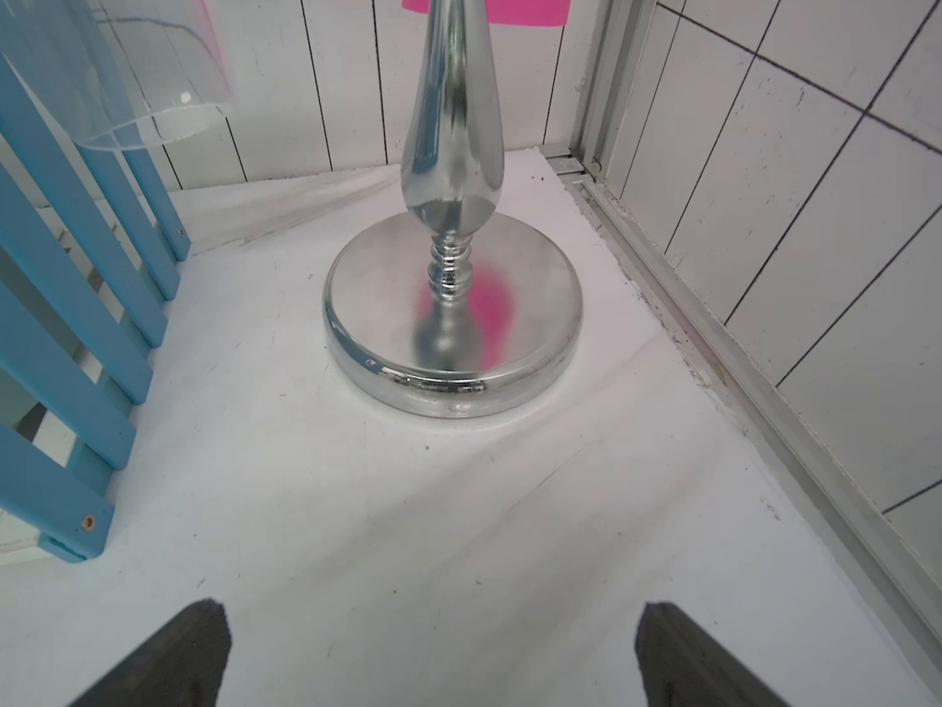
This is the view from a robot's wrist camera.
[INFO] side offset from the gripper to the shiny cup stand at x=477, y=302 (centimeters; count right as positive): 1.9
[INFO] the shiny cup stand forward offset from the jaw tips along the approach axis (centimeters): 16.0
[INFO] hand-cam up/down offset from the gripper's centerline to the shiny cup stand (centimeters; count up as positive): 1.9
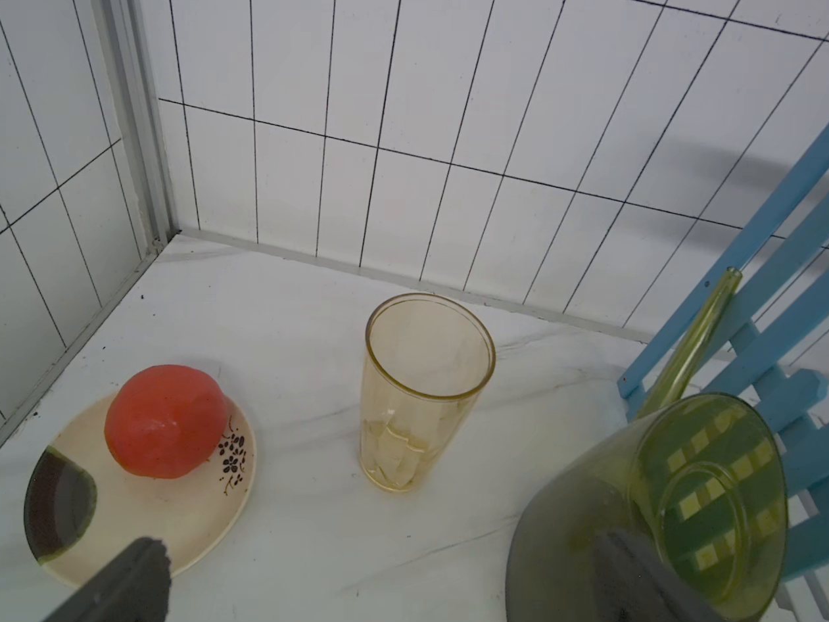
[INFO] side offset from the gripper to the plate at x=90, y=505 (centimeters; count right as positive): -18.7
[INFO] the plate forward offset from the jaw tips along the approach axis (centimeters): 15.2
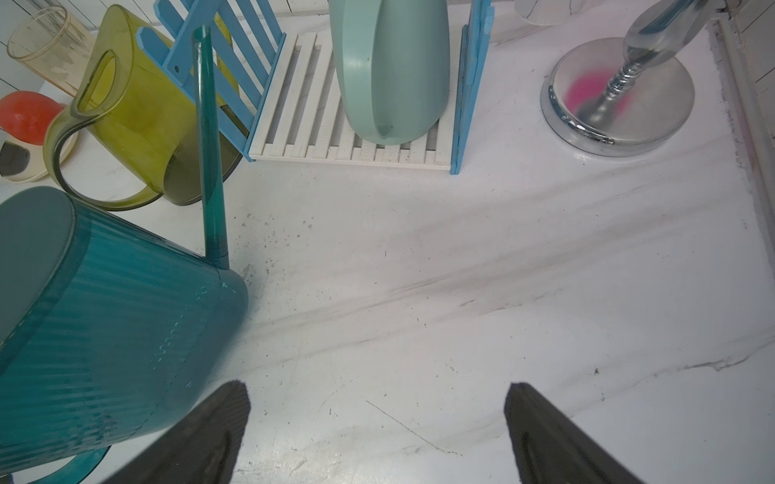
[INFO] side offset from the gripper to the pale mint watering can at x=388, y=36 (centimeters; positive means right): 0.5
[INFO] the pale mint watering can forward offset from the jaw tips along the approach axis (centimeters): 20.2
